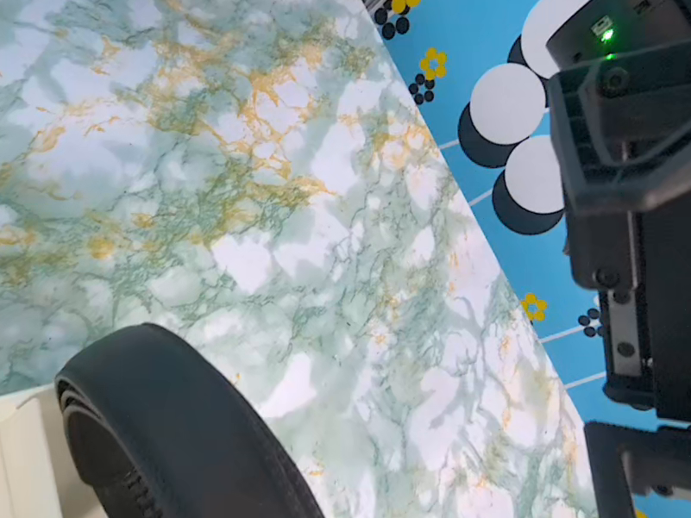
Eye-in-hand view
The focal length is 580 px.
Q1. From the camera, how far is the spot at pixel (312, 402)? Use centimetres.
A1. 40.2

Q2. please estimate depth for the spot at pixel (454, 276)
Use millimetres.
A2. 586

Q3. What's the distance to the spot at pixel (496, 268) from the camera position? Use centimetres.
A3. 65.1

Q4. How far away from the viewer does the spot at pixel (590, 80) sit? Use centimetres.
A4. 18.2

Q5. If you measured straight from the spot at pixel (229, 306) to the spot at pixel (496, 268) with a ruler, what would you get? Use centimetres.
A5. 35.8

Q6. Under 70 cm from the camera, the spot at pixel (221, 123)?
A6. Yes

